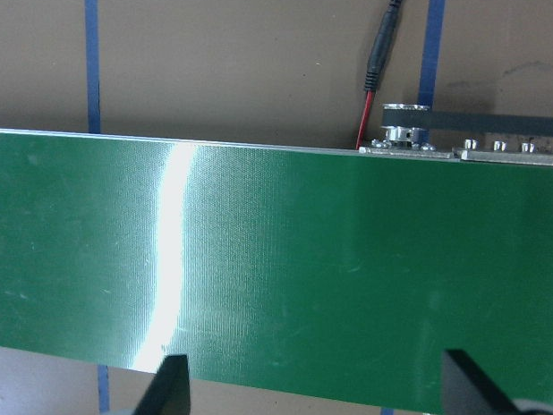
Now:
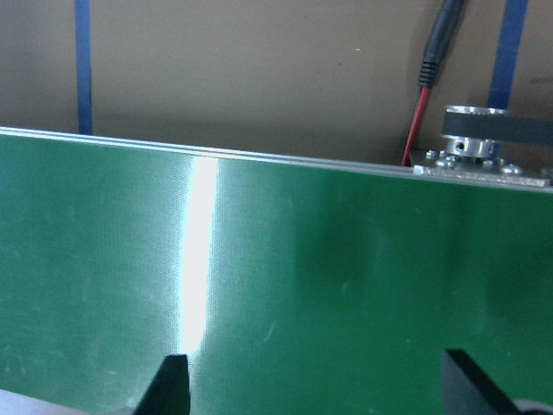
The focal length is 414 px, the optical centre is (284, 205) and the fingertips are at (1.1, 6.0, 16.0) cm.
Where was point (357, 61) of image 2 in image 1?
[317, 72]
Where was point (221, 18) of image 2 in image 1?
[207, 40]
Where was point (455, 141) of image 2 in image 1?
[391, 130]
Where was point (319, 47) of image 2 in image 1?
[288, 62]
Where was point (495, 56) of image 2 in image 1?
[420, 67]
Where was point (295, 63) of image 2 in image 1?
[269, 75]
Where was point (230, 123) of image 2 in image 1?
[216, 124]
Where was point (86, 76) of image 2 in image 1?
[95, 88]
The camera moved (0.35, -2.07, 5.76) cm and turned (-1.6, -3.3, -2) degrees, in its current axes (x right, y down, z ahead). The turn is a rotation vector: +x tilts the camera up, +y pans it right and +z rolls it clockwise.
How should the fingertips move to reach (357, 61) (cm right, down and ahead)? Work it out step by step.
Same point in image 1: (317, 72)
Lens distortion: small, but the parallax is too slight for a reliable depth
Depth ≈ 22.1 cm
Right of the camera = (x − centre x) × depth ÷ focal length = (357 − 284) × 22.1 ÷ 414 = 3.9 cm
Down from the camera = (y − centre y) × depth ÷ focal length = (61 − 205) × 22.1 ÷ 414 = -7.7 cm
Offset = (right, down, depth) − fingertips = (3.9, -7.7, 22.1) − (1.1, 6.0, 16.0) = (2.8, -13.7, 6.1) cm
Would the fingertips close on that exact spot? no
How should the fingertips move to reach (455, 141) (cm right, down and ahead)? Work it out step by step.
Same point in image 1: (391, 130)
Lens distortion: small
Corrected for the turn = (391, 130) rotated by (1.6, 3.3, 2) degrees = (420, 121)
Shift in x = 420 − 455 = -35 px
Pixels from centre = 420 − 284 = 136 px
Depth = (focal length × move right − pixels from centre × move ahead) ÷ shift = (414 × 0.35 − 136 × 5.76) ÷ (-35) = (144.9 − 783.36) ÷ (-35) = -638.46 ÷ (-35) = 18.2 cm
Right of the camera = (x − centre x) × depth ÷ focal length = (455 − 284) × 18.2 ÷ 414 = 7.5 cm
Down from the camera = (y − centre y) × depth ÷ focal length = (141 − 205) × 18.2 ÷ 414 = -2.8 cm
Offset = (right, down, depth) − fingertips = (7.5, -2.8, 18.2) − (1.1, 6.0, 16.0) = (6.4, -8.8, 2.2) cm
Would the fingertips close on that exact spot? no
